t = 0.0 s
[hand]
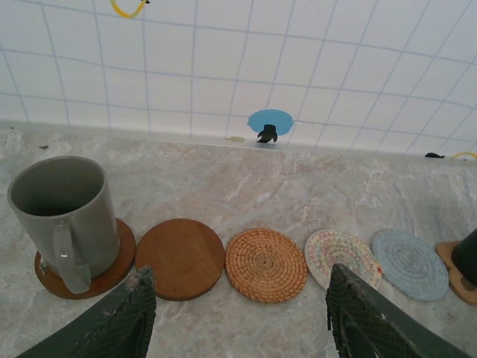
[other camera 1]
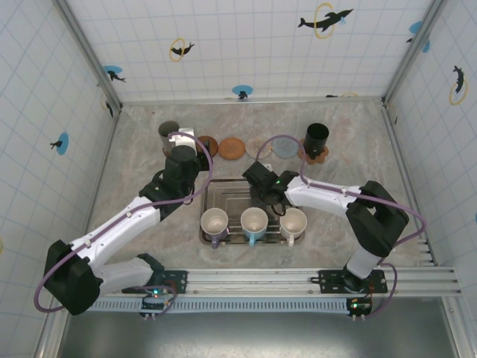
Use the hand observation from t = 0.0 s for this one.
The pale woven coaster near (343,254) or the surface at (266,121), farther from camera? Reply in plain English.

It's the surface at (266,121).

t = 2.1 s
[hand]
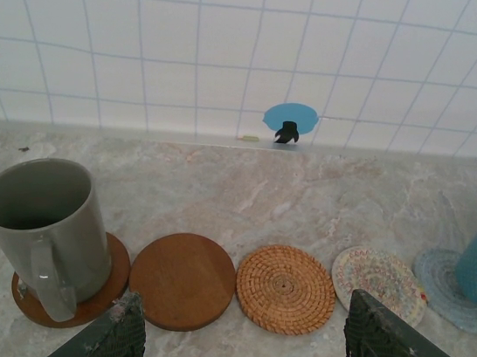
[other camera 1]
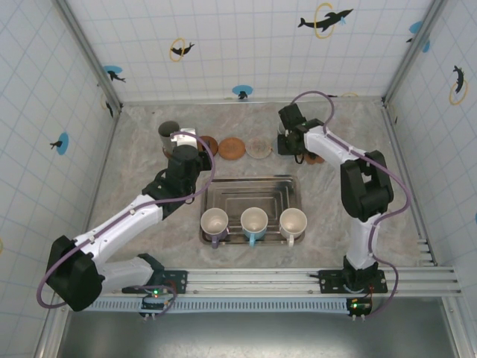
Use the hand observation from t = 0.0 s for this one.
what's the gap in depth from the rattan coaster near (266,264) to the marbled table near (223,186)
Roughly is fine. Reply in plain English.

Roughly 10 centimetres farther from the camera.

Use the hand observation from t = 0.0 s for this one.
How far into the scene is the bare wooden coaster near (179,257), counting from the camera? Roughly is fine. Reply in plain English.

Maybe 36 centimetres.

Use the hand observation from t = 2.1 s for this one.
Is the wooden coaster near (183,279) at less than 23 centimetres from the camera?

no

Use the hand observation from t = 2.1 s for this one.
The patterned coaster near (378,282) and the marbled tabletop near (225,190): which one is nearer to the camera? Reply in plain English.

The patterned coaster, I think.

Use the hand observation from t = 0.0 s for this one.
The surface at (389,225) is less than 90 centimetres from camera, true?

yes

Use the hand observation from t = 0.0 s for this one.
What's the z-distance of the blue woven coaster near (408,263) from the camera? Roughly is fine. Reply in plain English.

41 centimetres, roughly.

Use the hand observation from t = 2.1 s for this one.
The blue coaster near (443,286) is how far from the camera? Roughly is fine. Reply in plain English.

It's 38 centimetres away.

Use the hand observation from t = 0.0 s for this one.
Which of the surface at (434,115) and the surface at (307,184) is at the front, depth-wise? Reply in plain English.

The surface at (307,184) is nearer the lens.

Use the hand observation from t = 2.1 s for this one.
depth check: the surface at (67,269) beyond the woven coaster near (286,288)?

no

